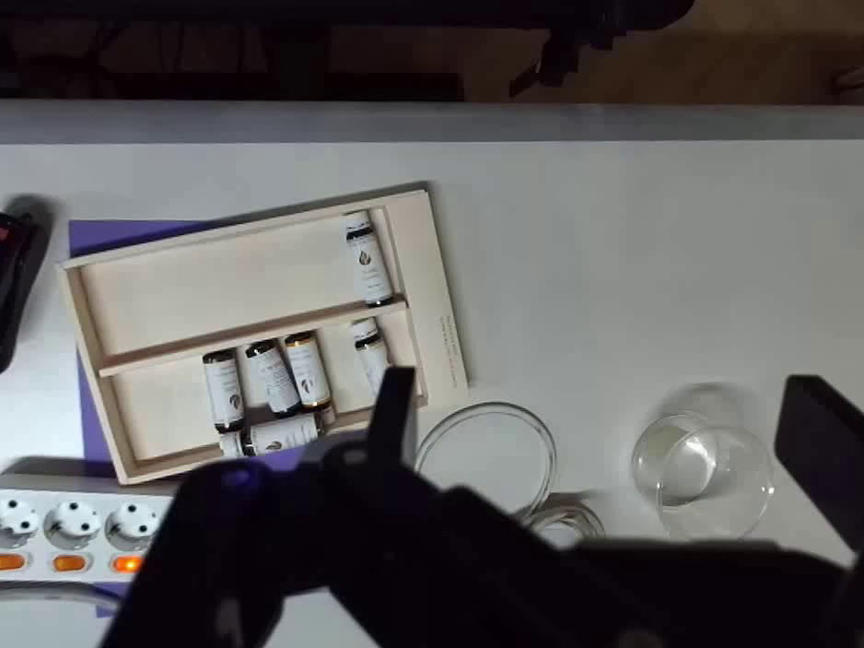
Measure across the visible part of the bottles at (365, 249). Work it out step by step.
True size ≈ 7.8 cm
Opposite edges: (354, 212), (381, 304)
Apparent size = √((381 - 354)² + (304 - 212)²) = 96 px
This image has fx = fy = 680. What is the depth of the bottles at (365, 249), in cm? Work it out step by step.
Depth = focal length · true size / apparent size = 680 · 7.8 / 96 = 55.2 cm
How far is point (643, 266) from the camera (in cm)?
63.6
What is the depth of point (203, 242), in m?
0.541
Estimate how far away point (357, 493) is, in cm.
10.6
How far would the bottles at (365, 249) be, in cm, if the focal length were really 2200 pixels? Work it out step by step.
Depth = focal length · true size / apparent size = 2200 · 7.8 / 96 = 178.8 cm
